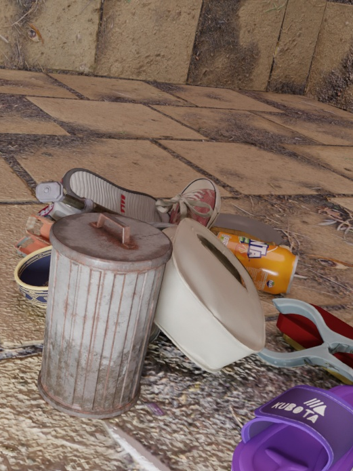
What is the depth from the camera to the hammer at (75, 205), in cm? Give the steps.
Opposite edges: (37, 214), (172, 224)
True size across the line of sight ≈ 17.2 cm
Size in pixels = √((172 − 37)² + (224 − 214)²) = 135 px
Focal length ≈ 620 px
Distance from the camera = focal length × true size ÷ size in pixels = 620 × 17.2 ÷ 135 = 79.0 cm
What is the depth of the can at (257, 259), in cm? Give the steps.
Opposite edges: (218, 237), (297, 257)
True size across the line of sight ≈ 13.8 cm
Size in pixels = √((297 − 218)² + (257 − 237)²) = 81 px
Distance from the camera = focal length × true size ÷ size in pixels = 620 × 13.8 ÷ 81 = 105.6 cm
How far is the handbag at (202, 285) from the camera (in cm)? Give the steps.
Opposite edges: (208, 228), (208, 371)
True size across the line of sight ≈ 19.0 cm
Size in pixels = 371 − 228 = 143 px
Distance from the camera = focal length × true size ÷ size in pixels = 620 × 19.0 ÷ 143 = 82.4 cm
